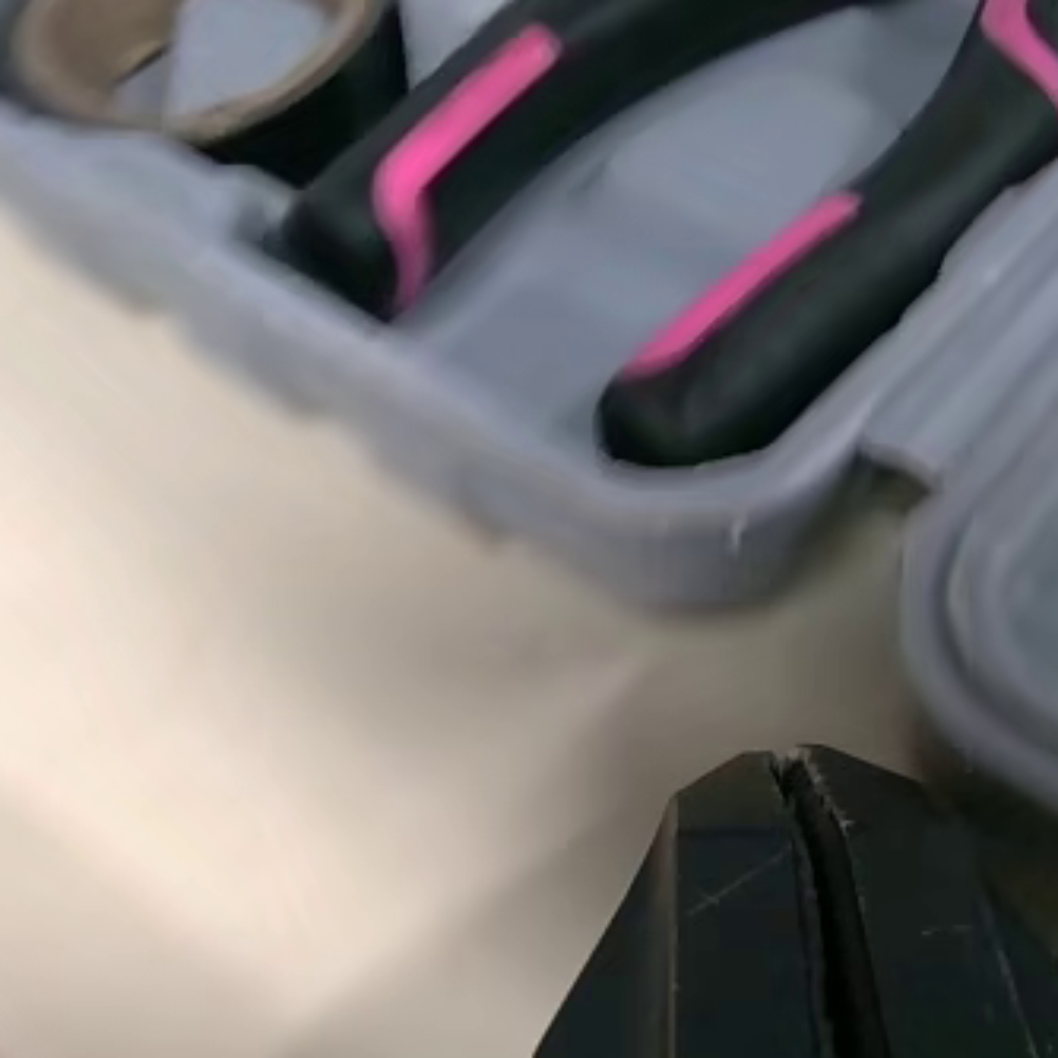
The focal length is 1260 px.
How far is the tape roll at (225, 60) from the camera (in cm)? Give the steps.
Actual size: about 4.3 cm
Endpoints: (11, 60), (403, 60)
Size in pixels = 403 - 11 = 392 px
Depth = focal length * actual size / size in pixels = 1260 * 4.3 / 392 = 13.8 cm
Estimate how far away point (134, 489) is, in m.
0.122
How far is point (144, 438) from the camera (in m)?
0.125
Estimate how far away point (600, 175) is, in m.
0.129
